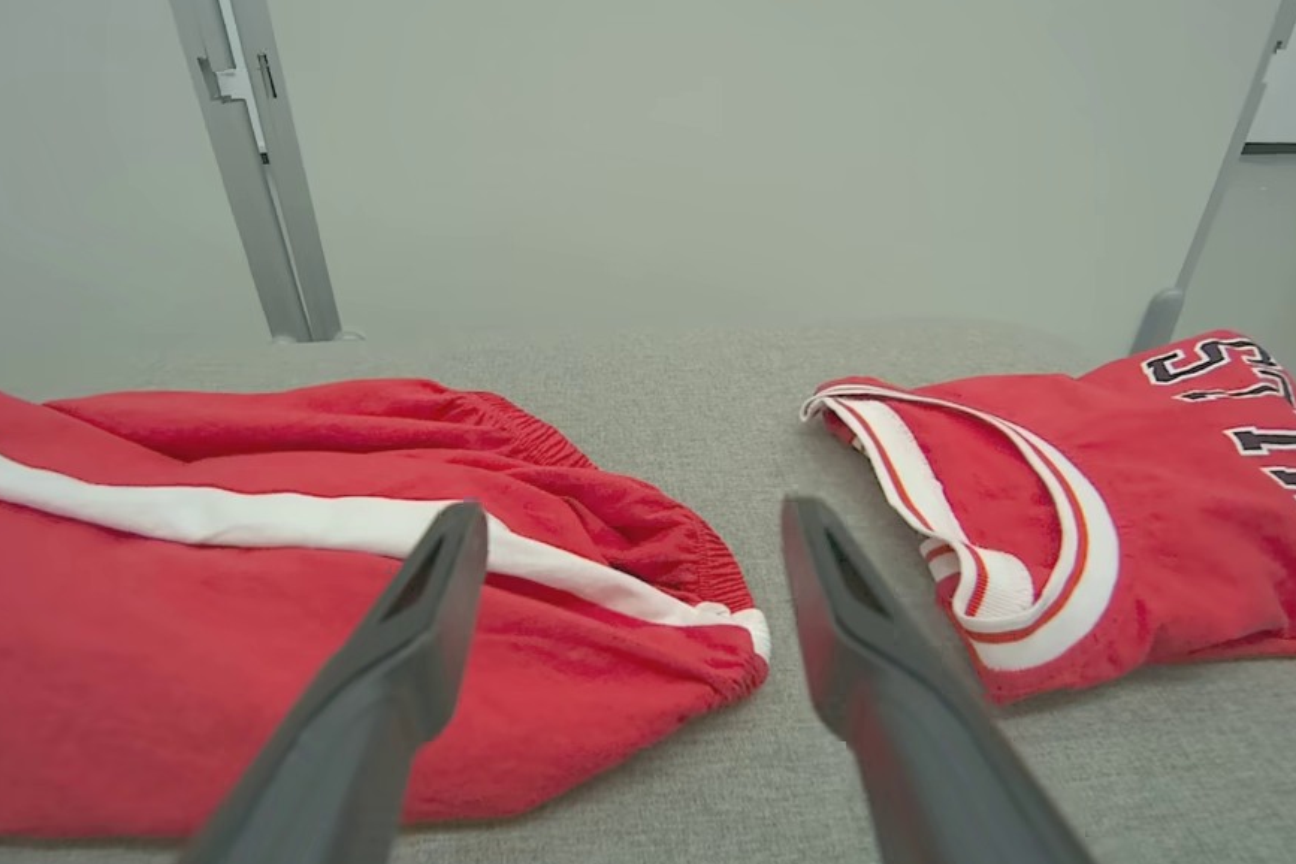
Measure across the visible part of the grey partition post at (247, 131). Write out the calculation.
True size ~ 7.7 cm
Edges: (212, 140), (292, 122)
Size in pixels = sqrt((292 - 212)**2 + (140 - 122)**2) = 82 px
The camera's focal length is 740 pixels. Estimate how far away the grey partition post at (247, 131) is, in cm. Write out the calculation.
Depth = focal length * true size / size in pixels = 740 * 7.7 / 82 = 69.5 cm
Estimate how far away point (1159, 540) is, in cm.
22.9
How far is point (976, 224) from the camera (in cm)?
77.5
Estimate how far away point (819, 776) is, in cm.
19.6
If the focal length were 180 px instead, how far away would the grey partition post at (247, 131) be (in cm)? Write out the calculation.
Depth = focal length * true size / size in pixels = 180 * 7.7 / 82 = 16.9 cm
